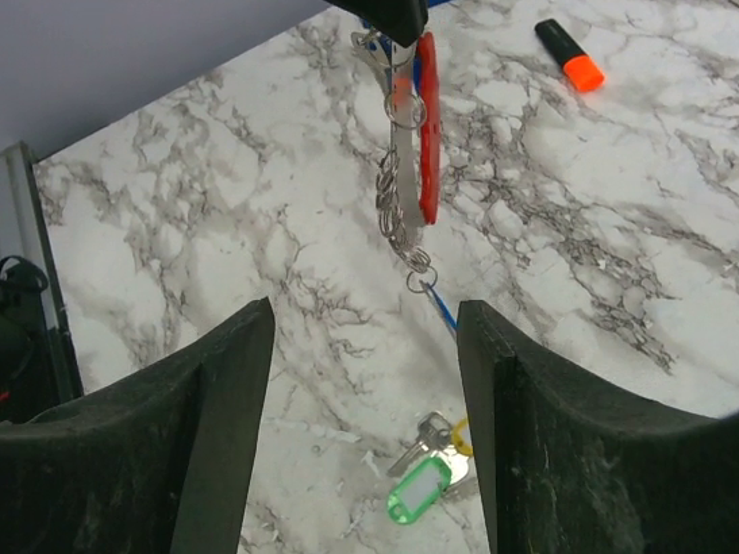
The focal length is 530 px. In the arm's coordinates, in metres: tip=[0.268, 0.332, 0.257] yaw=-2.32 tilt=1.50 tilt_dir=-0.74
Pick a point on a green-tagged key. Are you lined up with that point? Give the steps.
Green-tagged key: pixel (418, 491)
Going straight down, the gripper lands at: (440, 479)
Offset right in the image ≈ -0.014 m
Offset up in the image ≈ -0.006 m
Image right, in the arm's axes = (cos(yaw), sin(yaw)) = (cos(-2.32), sin(-2.32)) = (-0.681, -0.732)
Image up, in the arm's axes = (-sin(yaw), cos(yaw)) = (0.732, -0.681)
Move = offset right · image right + offset up · image up = -0.014 · (-0.681, -0.732) + (-0.006) · (0.732, -0.681) = (0.005, 0.014) m
Target = tip + move = (0.268, 0.332) + (0.005, 0.014) = (0.273, 0.346) m
Distance to move = √(0.005² + 0.014²) = 0.015 m
Lined up (within 0.02 m)? 0.015 < 0.02, so yes
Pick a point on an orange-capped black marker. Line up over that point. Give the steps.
Orange-capped black marker: pixel (582, 72)
Going straight down, the gripper lands at: (440, 479)
Offset right in the image ≈ 0.160 m
Offset up in the image ≈ 0.340 m
Image right, in the arm's axes = (cos(yaw), sin(yaw)) = (cos(-2.32), sin(-2.32)) = (-0.681, -0.732)
Image up, in the arm's axes = (-sin(yaw), cos(yaw)) = (0.732, -0.681)
Move = offset right · image right + offset up · image up = 0.160 · (-0.681, -0.732) + 0.340 · (0.732, -0.681) = (0.140, -0.349) m
Target = tip + move = (0.268, 0.332) + (0.140, -0.349) = (0.408, -0.017) m
Distance to move = √(0.140² + (-0.349)²) = 0.376 m
Lined up before moving (within 0.02 m)? 0.376 ≥ 0.02, so no
